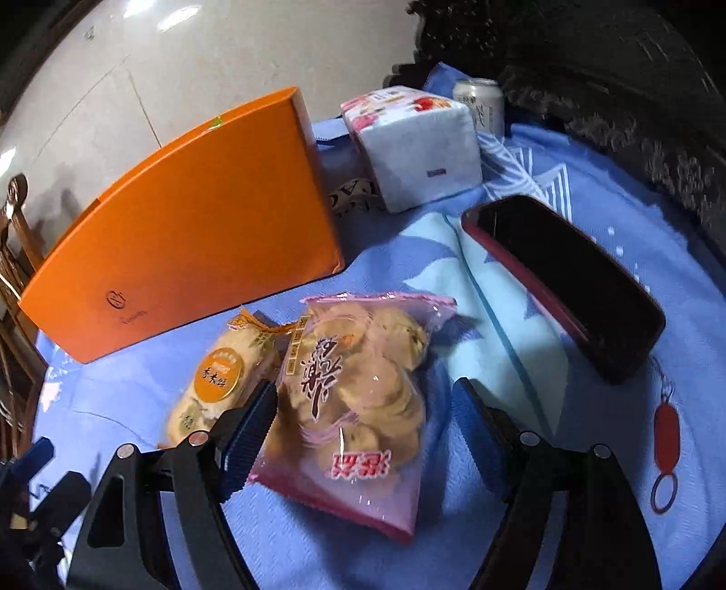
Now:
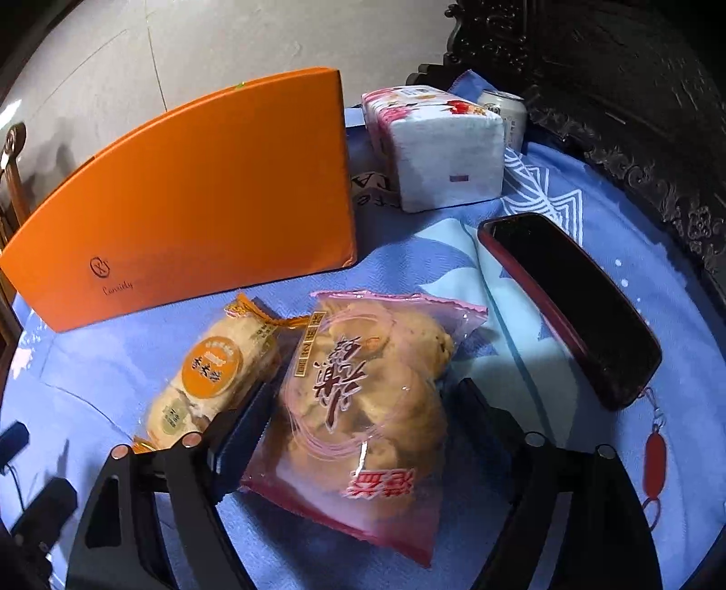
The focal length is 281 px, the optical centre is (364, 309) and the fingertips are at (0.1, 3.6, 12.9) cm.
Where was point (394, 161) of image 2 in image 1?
[371, 167]
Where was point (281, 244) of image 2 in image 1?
[272, 260]
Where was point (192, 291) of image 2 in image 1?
[200, 312]
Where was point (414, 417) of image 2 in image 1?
[390, 405]
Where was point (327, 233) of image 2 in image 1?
[312, 245]
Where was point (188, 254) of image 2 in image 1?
[192, 279]
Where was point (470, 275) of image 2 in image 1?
[451, 265]
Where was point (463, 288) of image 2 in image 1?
[444, 279]
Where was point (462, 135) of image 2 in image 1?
[430, 131]
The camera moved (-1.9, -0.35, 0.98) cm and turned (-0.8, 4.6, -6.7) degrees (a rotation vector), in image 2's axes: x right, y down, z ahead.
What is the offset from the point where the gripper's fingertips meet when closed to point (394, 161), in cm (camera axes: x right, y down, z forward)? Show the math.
Same point in image 1: (371, 167)
Lens distortion: large, but it has little effect on this depth
With the camera's turn undone = (371, 167) rotated by (0.8, -4.6, 6.7) degrees = (365, 163)
Disparity in x = 365 - 394 = -29 px
Pixels from centre = 365 - 364 = 1 px
Depth = (focal length * move right - pixels from centre * move ahead) / disparity = (281 * (-1.9) - 1 * 0.98) / (-29) = (-533.9 - 0.98) / (-29) = -534.88 / (-29) = 18.4 cm
Right of the camera ≈ 2.2 cm
Down from the camera ≈ -10.8 cm
Offset = (right, down, depth) - fingertips = (2.2, -10.8, 18.4) - (0.1, 3.6, 12.9) = (2.1, -14.4, 5.5) cm
Between the fingers? no
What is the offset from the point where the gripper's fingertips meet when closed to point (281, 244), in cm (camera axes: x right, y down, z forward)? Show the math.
Same point in image 1: (272, 260)
Lens distortion: small
With the camera's turn undone = (272, 260) rotated by (0.8, -4.6, 6.7) degrees = (253, 242)
Disparity in x = 253 - 281 = -28 px
Pixels from centre = 253 - 364 = -111 px
Depth = (focal length * move right - pixels from centre * move ahead) / disparity = (281 * (-1.9) - (-111) * 0.98) / (-28) = (-533.9 - (-108.78)) / (-28) = -425.12 / (-28) = 15.2 cm
Right of the camera ≈ -4.7 cm
Down from the camera ≈ -3.7 cm
Offset = (right, down, depth) - fingertips = (-4.7, -3.7, 15.2) - (0.1, 3.6, 12.9) = (-4.8, -7.3, 2.3) cm
Between the fingers? no
